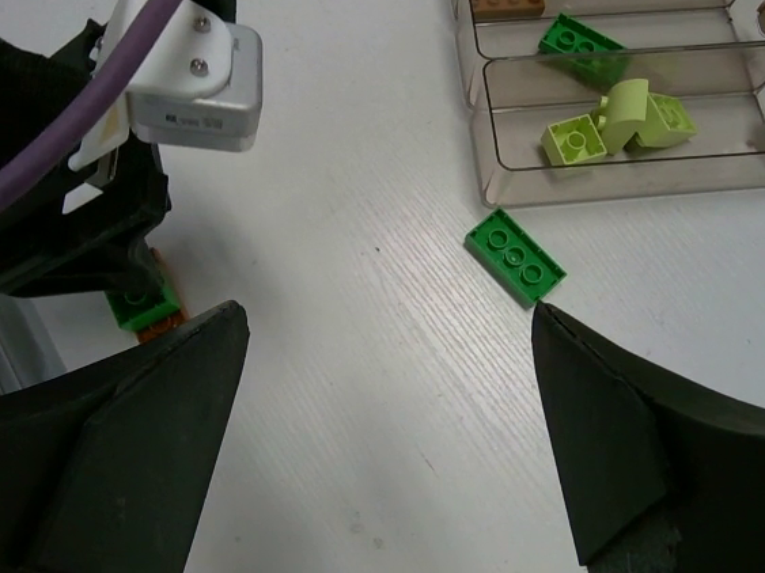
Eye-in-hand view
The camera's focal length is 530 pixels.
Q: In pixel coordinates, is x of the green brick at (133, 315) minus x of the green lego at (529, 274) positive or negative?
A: negative
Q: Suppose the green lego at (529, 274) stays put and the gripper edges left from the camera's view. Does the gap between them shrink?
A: no
